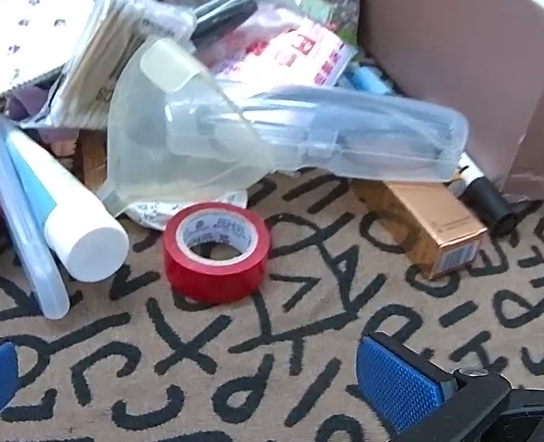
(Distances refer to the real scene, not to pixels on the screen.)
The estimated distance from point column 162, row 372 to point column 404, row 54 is 29.0 centimetres.
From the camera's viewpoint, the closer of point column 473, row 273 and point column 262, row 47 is point column 473, row 273.
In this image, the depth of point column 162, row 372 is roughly 20.1 centimetres.
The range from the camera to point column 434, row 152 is 26.8 centimetres.
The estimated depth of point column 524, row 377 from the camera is 21.5 centimetres.
